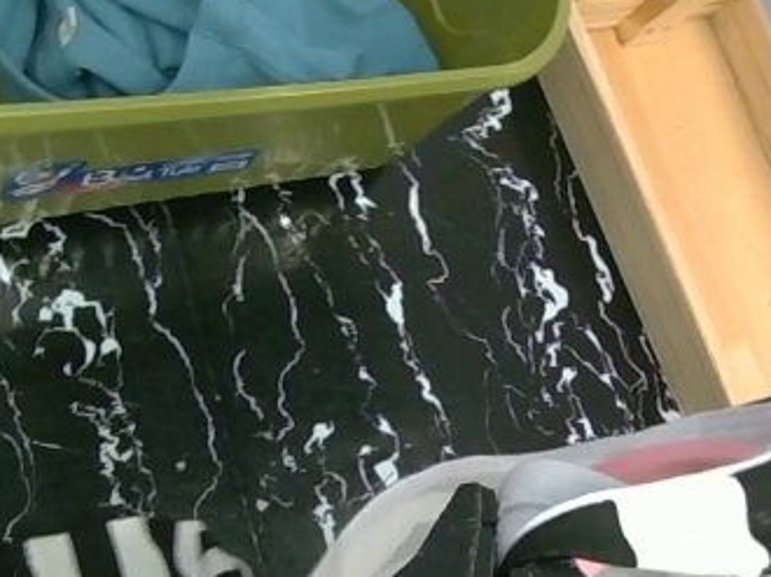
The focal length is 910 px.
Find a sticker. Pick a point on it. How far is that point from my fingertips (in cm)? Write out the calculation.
Where the fingertips would meet: at (508, 508), depth ≈ 14.9 cm
Sticker: at (45, 181), depth ≈ 40.3 cm
Forward = object depth − fingertip depth = 40.3 − 14.9 = 25.4 cm
Right of the fingertips ≈ -21.0 cm
Down from the fingertips ≈ -11.2 cm
Distance = √(forward² + right² + down²) = √(25.4² + (-21.0)² + (-11.2)²) = 34.8 cm
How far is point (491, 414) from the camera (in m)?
0.61
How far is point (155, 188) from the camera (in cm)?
46.7
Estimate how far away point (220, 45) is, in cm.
45.8
